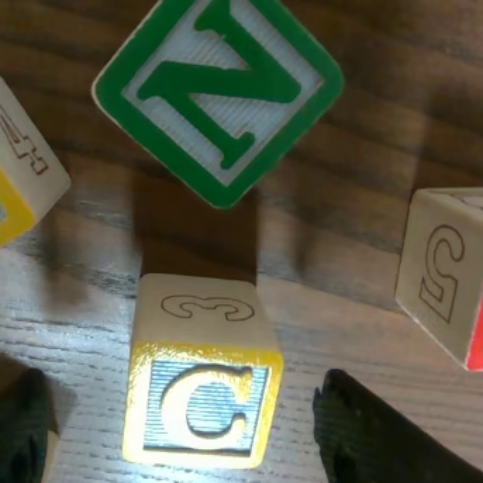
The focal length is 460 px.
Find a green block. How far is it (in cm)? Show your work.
Pixel: (218, 85)
Opposite edges: (155, 154), (285, 7)
Apparent size = sqrt((285 - 155)^2 + (154 - 7)^2) = 196 px
Real size: about 2.9 cm
Distance = focal length * real size / apparent size = 460 * 2.9 / 196 = 6.8 cm
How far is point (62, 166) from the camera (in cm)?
10.3
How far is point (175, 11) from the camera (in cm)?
6.7
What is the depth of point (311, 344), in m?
0.122
